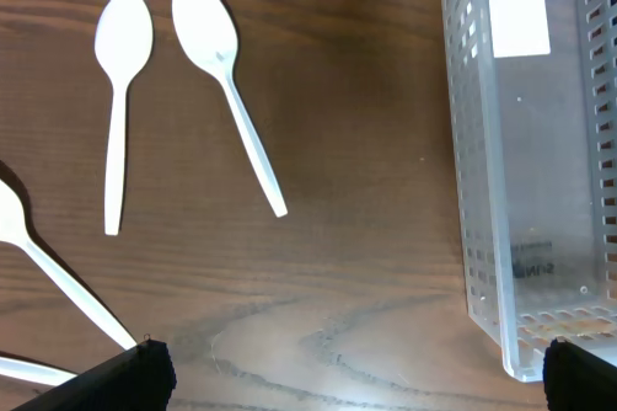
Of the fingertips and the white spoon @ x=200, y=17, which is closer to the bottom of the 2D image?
The fingertips are nearer the bottom of the 2D image than the white spoon @ x=200, y=17.
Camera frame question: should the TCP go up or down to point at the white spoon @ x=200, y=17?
Nudge it up.
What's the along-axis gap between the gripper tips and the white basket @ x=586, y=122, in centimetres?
23.2 cm forward.
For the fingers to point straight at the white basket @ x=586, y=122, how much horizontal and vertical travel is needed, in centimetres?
Slide 17.7 cm to the right and 0.8 cm up.
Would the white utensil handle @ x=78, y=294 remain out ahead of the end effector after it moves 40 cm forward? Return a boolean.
False
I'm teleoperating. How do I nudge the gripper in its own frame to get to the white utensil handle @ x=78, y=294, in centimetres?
In the end effector's frame, the offset from the fingertips to the white utensil handle @ x=78, y=294 is 19.1 cm to the left, 9.4 cm down and 15.3 cm forward.
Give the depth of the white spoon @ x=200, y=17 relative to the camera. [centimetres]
About 27.7 cm.
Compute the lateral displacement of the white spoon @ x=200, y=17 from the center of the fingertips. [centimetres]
Around 10.7 cm to the left.
